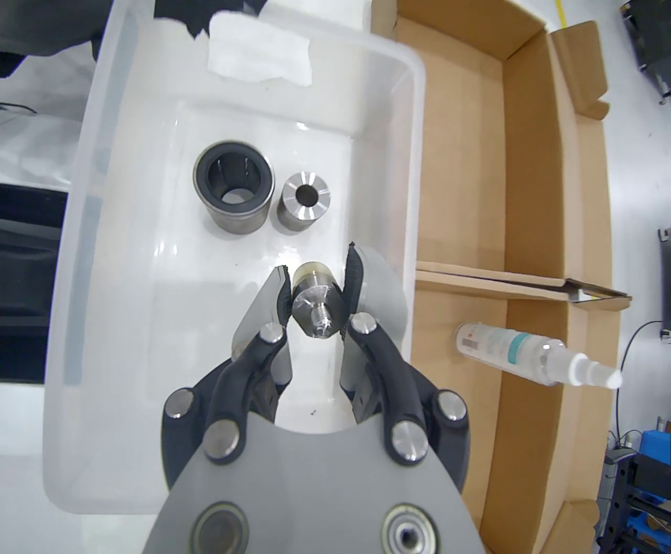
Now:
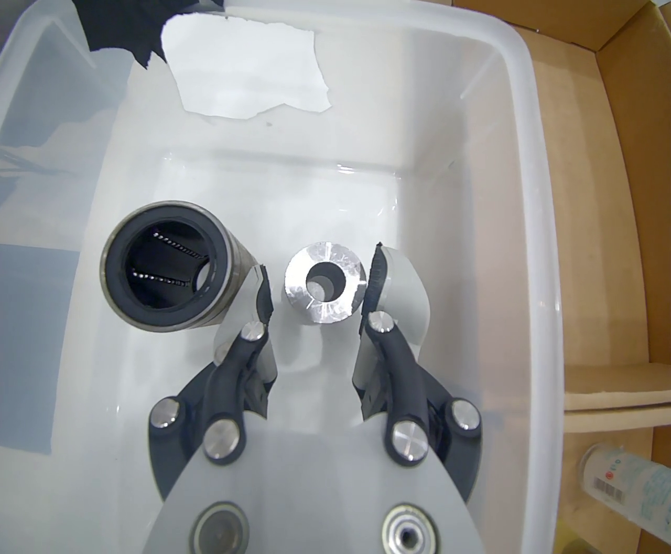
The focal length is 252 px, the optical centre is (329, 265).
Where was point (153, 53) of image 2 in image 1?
[203, 30]
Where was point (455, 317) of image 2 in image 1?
[378, 221]
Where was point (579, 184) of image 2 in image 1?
[470, 159]
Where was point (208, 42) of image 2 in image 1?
[241, 32]
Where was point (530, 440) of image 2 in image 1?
[404, 261]
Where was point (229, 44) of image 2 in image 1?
[255, 36]
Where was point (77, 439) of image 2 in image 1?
[111, 312]
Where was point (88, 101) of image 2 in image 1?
[143, 53]
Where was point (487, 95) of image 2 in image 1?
[403, 94]
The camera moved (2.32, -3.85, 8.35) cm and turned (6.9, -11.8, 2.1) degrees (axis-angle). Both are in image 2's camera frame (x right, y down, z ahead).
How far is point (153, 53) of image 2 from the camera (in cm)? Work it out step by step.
In image 1: (203, 30)
Lens distortion: too large to triangulate
Depth ≈ 10.3 cm
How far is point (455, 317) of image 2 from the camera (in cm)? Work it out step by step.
In image 1: (378, 221)
Lens distortion: small
Corrected for the turn = (378, 221) rotated by (-6.9, 11.8, -2.1) degrees = (433, 247)
Shift in y = 247 - 317 = -70 px
Pixels from centre = 247 - 265 = -18 px
Depth = (focal length × move down - pixels from centre × move ahead) / shift = (252 × (-3.85) - (-18) × 8.35) / (-70) = (-970.2 - (-150.3)) / (-70) = -819.9 / (-70) = 11.7 cm
